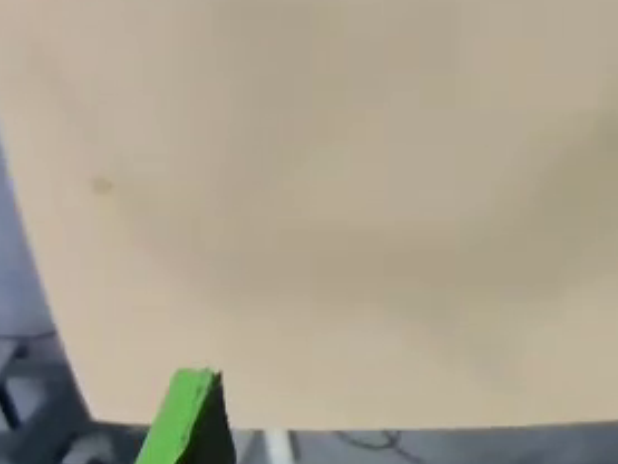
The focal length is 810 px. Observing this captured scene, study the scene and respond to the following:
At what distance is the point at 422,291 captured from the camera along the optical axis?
0.668m

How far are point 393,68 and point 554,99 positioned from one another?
0.123m

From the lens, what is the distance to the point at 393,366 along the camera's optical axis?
0.707 metres

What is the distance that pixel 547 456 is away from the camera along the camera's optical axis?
1802mm

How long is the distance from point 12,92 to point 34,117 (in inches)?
1.24

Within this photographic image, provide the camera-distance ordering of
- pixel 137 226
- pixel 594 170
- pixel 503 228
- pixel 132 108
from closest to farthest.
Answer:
pixel 594 170 < pixel 503 228 < pixel 132 108 < pixel 137 226

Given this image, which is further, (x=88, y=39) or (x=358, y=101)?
(x=88, y=39)

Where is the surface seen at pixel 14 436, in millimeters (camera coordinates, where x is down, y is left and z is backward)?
(457, 666, -1705)

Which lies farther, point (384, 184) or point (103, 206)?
point (103, 206)

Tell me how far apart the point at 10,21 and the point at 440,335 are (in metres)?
0.466

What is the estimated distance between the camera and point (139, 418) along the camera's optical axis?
821mm

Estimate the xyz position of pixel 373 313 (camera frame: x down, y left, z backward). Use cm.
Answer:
(7.0, -5.4, -69.0)

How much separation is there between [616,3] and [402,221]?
240mm

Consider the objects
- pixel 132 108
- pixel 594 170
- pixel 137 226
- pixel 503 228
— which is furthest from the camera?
pixel 137 226

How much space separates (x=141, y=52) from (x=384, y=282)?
27.7 centimetres

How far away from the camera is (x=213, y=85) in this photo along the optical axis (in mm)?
645

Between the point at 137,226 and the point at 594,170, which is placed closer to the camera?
the point at 594,170

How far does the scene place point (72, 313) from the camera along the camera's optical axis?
2.569ft

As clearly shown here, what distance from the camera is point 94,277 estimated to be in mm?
758

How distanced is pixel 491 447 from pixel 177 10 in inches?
58.22

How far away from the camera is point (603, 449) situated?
1757 millimetres

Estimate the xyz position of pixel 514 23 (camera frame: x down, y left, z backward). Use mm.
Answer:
(-151, -146, -559)

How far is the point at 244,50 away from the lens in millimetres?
625
